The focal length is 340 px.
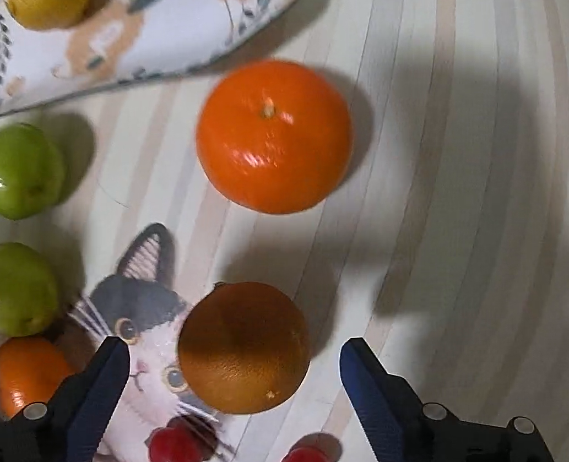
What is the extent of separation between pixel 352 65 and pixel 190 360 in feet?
0.52

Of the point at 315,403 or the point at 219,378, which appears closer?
the point at 219,378

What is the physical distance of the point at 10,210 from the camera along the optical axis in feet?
0.46

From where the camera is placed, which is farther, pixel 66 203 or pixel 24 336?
pixel 66 203

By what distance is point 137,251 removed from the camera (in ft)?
0.56

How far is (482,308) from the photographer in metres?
0.15

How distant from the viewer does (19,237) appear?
7.23 inches

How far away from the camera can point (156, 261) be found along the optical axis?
17.0 centimetres

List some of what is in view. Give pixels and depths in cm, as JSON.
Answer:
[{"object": "dull orange", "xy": [243, 348], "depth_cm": 11.2}, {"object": "striped mat", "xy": [456, 153], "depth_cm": 15.4}]

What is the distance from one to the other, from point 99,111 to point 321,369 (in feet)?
0.64

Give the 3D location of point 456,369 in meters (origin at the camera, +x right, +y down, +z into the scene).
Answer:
(0.092, 0.069, 0.151)

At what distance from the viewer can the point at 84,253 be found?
17.6cm

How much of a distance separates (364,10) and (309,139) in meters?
0.11

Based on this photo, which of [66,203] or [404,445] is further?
[66,203]

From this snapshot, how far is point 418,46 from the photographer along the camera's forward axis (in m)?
0.16

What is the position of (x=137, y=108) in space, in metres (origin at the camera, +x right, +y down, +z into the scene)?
(-0.082, -0.072, 0.174)

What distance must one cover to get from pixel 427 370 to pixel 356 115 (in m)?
0.13

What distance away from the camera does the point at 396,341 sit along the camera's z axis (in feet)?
0.51
